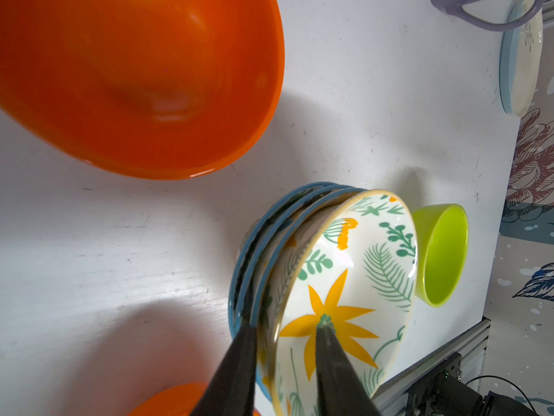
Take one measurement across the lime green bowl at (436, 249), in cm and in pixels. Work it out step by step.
True size ≈ 11.4 cm
Opposite edges: (439, 204), (443, 303)
Size in the image = √((443 − 439)² + (303 − 204)²) = 99 px
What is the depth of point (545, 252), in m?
0.56
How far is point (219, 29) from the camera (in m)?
0.12
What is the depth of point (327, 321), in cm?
16.8
